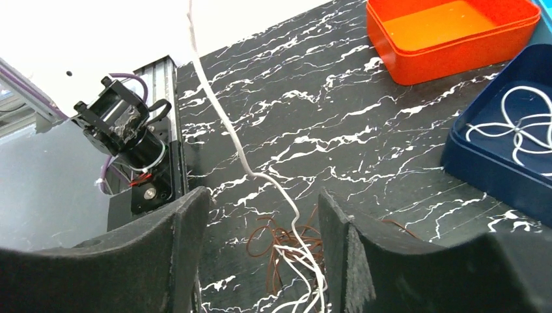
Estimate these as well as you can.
Report the distance the orange tray at (416, 65) lies ahead of the fingertips along the gripper's heading. Answer: About 27.1 centimeters along the axis.
By how much, and which way, is the orange tray at (416, 65) off to the side of the gripper? Answer: 21.0 centimeters right to line up with the orange tray at (416, 65).
Is the navy tray at (482, 177) positioned less than 50 centimeters from the arm's fingertips? Yes or no? Answer: yes
